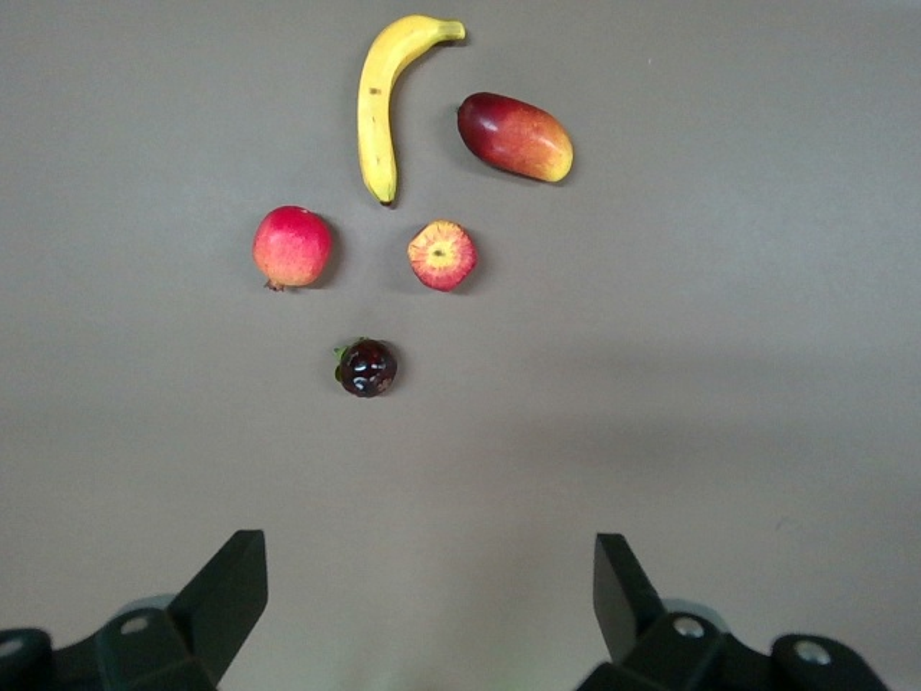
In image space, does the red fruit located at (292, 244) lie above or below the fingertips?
above
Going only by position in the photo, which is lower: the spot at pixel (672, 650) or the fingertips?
the spot at pixel (672, 650)
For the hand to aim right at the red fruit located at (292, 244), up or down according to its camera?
up
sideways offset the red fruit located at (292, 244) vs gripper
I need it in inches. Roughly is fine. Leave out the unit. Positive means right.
-6
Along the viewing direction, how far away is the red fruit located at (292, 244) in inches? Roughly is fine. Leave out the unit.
21
